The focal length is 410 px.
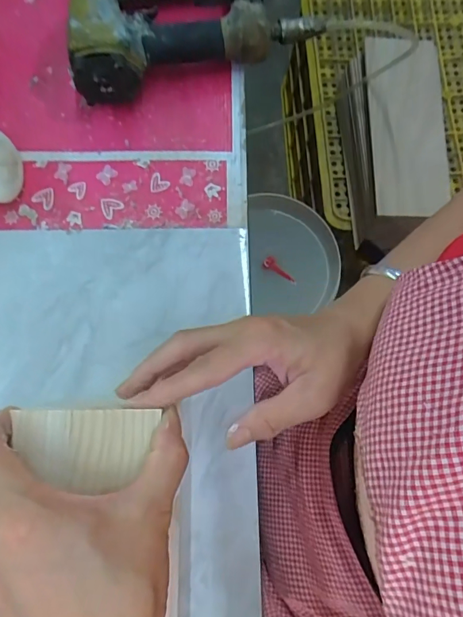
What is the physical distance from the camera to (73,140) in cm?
42.5

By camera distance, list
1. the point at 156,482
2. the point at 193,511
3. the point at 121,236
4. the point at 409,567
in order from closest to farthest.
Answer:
the point at 409,567 < the point at 156,482 < the point at 193,511 < the point at 121,236

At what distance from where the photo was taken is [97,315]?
377 millimetres

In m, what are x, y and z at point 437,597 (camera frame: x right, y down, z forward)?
(0.086, 0.120, 0.172)

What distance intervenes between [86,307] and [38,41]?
308mm

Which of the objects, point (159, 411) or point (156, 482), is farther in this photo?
point (159, 411)

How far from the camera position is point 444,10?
34.52 inches

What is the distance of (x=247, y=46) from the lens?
397 millimetres

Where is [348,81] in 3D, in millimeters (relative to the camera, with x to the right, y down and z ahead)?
(225, -435, 772)

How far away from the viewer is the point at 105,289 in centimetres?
38.1

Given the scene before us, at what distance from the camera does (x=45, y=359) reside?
1.214 feet

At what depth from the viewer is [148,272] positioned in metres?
0.383

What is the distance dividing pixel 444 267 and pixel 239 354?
0.124 meters

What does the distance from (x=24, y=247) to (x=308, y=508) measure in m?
0.341

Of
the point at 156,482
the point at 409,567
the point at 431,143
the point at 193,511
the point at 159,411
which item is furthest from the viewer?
the point at 431,143

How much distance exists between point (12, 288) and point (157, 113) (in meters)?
0.221

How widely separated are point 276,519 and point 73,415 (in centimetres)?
23.0

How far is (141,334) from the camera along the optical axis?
0.378 m

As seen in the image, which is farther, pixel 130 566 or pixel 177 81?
pixel 177 81

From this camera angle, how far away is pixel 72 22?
0.378 meters

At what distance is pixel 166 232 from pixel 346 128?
50.3cm

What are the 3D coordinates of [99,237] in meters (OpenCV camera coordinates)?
(-0.124, -0.066, 0.389)

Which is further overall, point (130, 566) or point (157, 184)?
point (157, 184)
